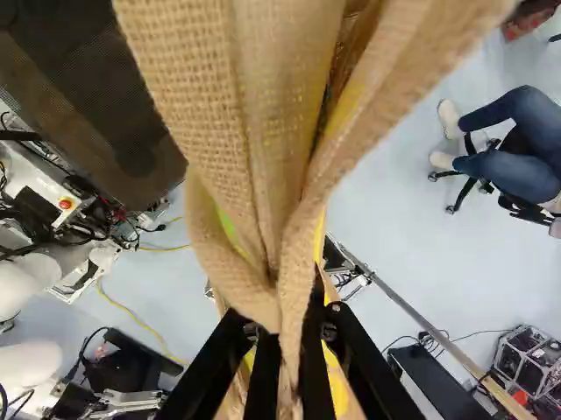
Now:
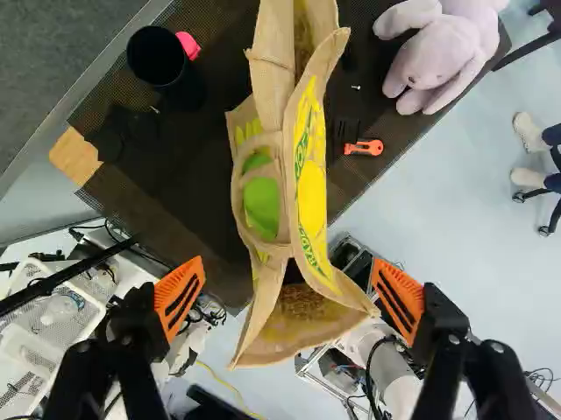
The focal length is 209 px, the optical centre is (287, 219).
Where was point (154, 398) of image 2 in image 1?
on the gripper
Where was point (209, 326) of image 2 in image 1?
[119, 249]
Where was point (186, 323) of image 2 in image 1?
[89, 239]
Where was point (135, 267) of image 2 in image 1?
[29, 164]
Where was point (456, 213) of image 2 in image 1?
[380, 184]
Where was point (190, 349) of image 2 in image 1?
[90, 261]
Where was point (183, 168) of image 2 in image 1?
[81, 48]
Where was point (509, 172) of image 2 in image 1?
[428, 155]
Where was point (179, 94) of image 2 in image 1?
out of view
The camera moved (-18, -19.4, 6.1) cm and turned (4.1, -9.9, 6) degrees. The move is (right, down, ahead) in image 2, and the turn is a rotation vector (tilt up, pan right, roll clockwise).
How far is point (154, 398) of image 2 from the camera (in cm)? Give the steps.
In image 1: it moves with the camera, so can't triangulate
Estimated depth ≈ 8.0 cm
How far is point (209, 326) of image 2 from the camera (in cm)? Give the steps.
In image 1: (119, 249)
Lens distortion: small
With the camera's turn undone = (119, 249) rotated by (-4.1, 9.9, -6) degrees = (174, 274)
Shift in y = 274 − 326 = -52 px
Pixels from centre = 274 − 219 = 55 px
Depth = (focal length × move down − pixels from centre × move ahead) / shift = (209 × (-19.4) − 55 × 6.1) / (-52) = (-4054.6 − 335.5) / (-52) = -4390.1 / (-52) = 84.4 cm
